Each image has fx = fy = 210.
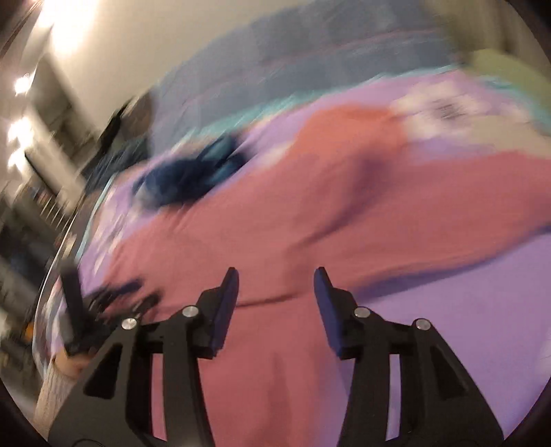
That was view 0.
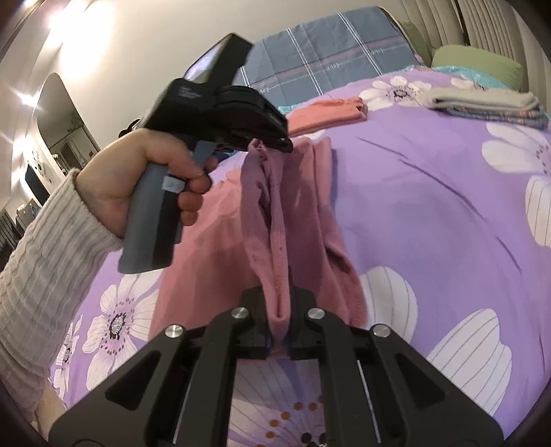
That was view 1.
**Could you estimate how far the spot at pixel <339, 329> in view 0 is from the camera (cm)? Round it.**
About 6cm.

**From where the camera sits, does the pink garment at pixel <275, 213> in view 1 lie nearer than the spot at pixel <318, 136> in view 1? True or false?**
True.

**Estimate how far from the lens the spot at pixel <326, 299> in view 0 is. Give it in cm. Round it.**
About 8cm.

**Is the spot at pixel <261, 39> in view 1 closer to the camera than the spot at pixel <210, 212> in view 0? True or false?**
False.

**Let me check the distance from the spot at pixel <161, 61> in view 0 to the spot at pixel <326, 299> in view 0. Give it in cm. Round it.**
About 143cm.

